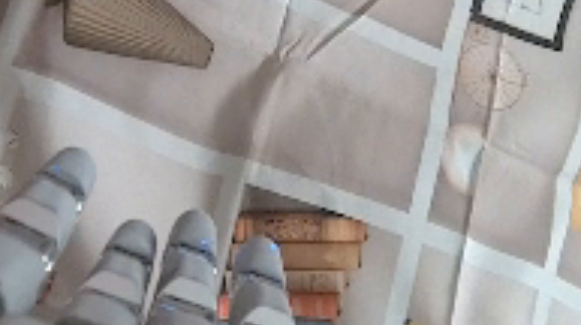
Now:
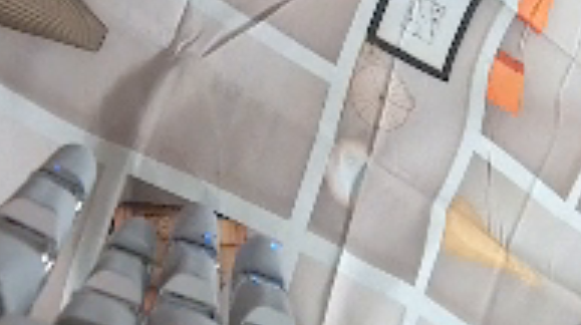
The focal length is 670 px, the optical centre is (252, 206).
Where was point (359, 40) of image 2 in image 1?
[463, 21]
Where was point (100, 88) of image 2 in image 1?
[212, 103]
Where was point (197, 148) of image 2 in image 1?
[310, 151]
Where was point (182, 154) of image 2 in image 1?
[296, 158]
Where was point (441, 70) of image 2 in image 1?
[552, 40]
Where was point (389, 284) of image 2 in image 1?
[517, 268]
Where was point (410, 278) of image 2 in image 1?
[539, 260]
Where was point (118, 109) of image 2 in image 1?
[231, 121]
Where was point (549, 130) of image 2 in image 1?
out of view
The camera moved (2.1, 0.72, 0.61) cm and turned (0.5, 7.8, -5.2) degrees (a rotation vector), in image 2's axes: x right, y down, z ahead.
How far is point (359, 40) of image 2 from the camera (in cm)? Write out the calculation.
Match in image 1: (463, 21)
Lens distortion: small, but non-square pixels can throw off triangulation
Estimated depth ~ 63.0 cm
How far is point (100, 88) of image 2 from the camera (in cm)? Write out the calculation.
Match in image 1: (212, 103)
Lens distortion: small, but non-square pixels can throw off triangulation
Estimated depth ~ 54.1 cm
